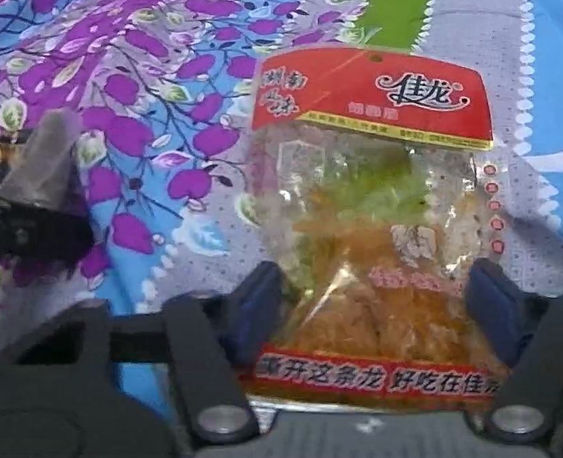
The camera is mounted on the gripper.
For point column 146, row 111 and point column 301, row 58, which is farther from the camera? point column 146, row 111
What is the depth value of point column 494, row 56? A rough figure will do. Spell it out. two hundred thirty millimetres
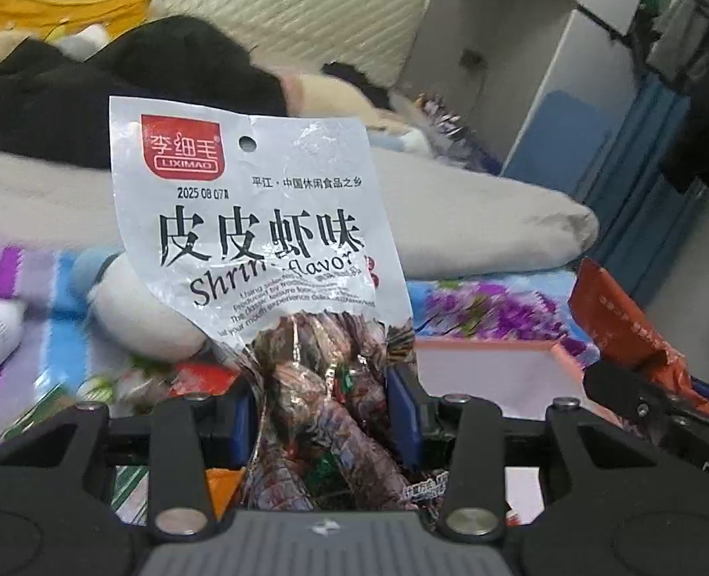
For point column 582, row 102 and point column 702, row 136, which is farther from the camera? point column 582, row 102
What is the depth value of point column 613, row 310? A rough figure will do. Spell it out. one hundred ninety-four millimetres
